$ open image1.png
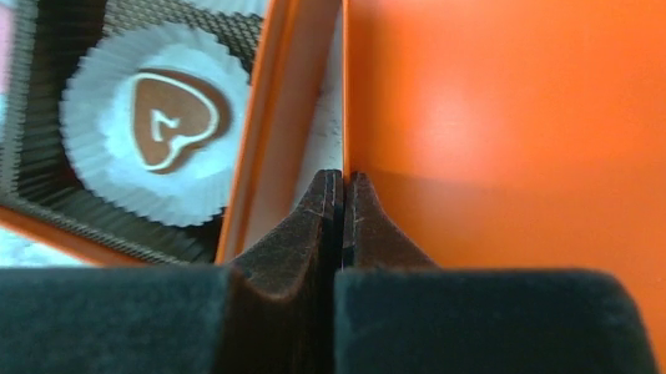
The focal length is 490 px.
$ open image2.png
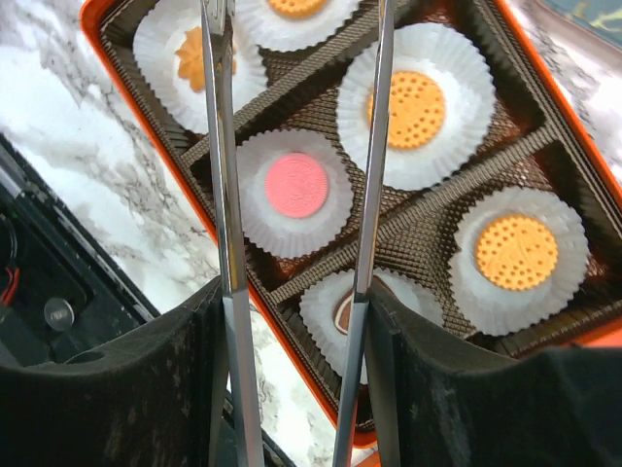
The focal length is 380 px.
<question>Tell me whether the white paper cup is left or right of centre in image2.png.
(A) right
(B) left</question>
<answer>(A) right</answer>
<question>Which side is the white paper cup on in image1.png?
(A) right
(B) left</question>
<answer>(B) left</answer>
